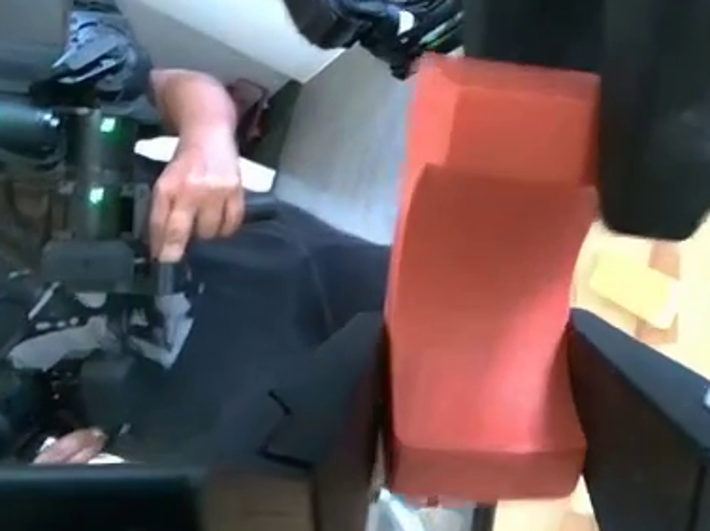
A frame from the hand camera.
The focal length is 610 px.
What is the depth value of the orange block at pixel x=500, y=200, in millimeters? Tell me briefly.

The orange block at pixel x=500, y=200 lies at roughly 83 mm from the camera.

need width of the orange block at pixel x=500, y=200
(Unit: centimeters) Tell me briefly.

For the orange block at pixel x=500, y=200, the width is 2.7 cm.

